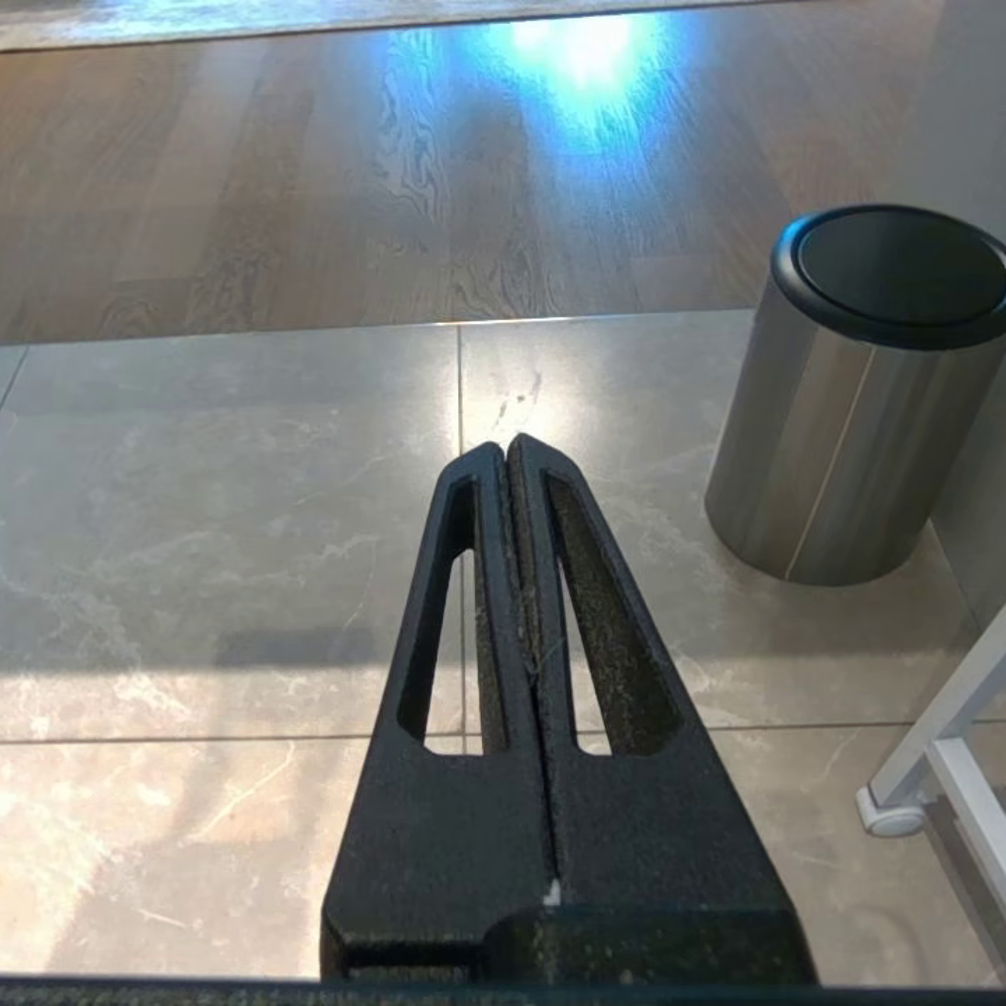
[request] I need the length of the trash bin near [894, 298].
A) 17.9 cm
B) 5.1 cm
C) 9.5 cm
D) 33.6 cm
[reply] D
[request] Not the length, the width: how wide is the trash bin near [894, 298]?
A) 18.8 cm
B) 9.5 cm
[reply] A
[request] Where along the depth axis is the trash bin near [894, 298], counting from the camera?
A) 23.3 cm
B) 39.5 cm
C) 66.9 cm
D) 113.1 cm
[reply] C
